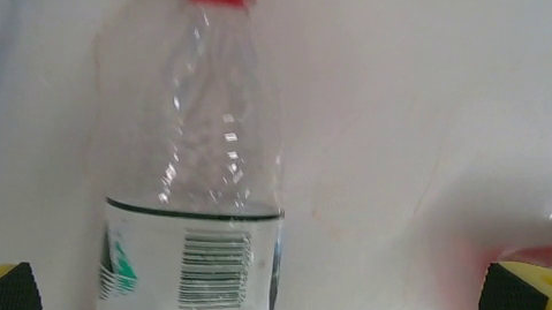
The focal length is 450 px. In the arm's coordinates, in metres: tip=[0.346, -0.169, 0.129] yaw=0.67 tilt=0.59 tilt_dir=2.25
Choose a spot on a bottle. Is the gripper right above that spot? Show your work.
Bottle: at (195, 216)
Going straight down, the gripper lands at: (257, 246)
Error right in the image ≈ -0.020 m
Error up in the image ≈ 0.011 m
Image right, in the arm's axes = (cos(yaw), sin(yaw)) = (cos(0.67), sin(0.67)) = (0.784, 0.621)
Image up, in the arm's axes = (-sin(yaw), cos(yaw)) = (-0.621, 0.784)
Move = error right · image right + error up · image up = -0.020 · (0.784, 0.621) + 0.011 · (-0.621, 0.784) = (-0.023, -0.004) m
Target = tip + move = (0.346, -0.169) + (-0.023, -0.004) = (0.323, -0.173) m
Distance to move = √((-0.023)² + (-0.004)²) = 0.023 m
Lined up (within 0.02 m)? 0.023 ≥ 0.02, so no
